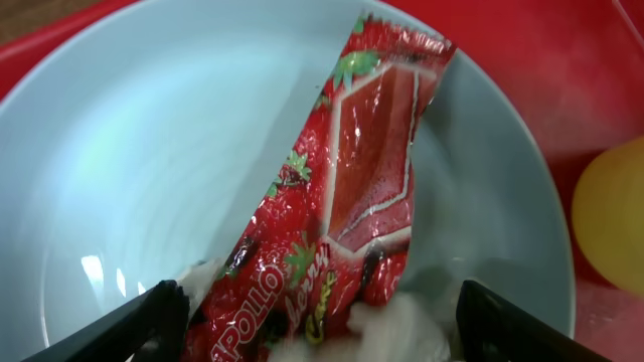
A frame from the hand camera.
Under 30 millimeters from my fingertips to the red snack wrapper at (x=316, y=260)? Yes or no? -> yes
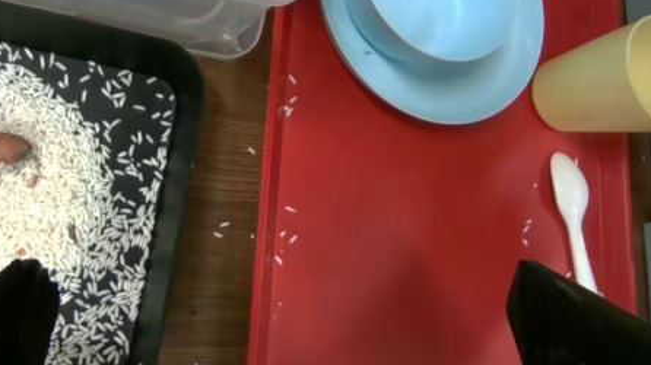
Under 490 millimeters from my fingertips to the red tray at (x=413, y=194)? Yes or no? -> yes
